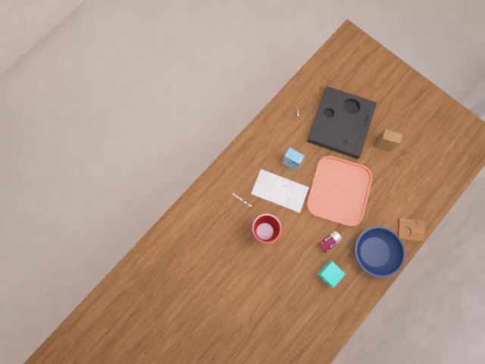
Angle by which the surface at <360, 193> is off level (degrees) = 0
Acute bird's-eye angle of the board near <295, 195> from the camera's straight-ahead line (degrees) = 69
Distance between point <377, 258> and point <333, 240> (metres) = 0.14
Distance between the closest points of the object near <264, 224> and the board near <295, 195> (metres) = 0.06
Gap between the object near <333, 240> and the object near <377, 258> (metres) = 0.04
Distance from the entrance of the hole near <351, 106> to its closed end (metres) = 0.02
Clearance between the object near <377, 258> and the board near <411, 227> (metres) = 0.02
